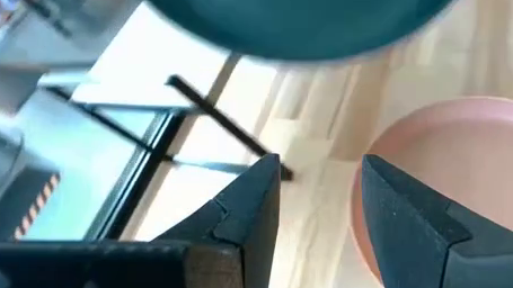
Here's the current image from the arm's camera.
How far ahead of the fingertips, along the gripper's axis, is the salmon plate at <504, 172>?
Still 16.1 centimetres.

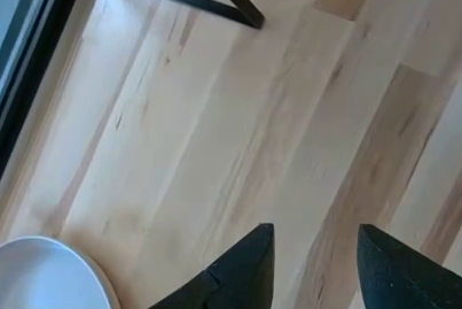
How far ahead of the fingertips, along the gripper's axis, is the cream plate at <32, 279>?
Still 20.6 centimetres.

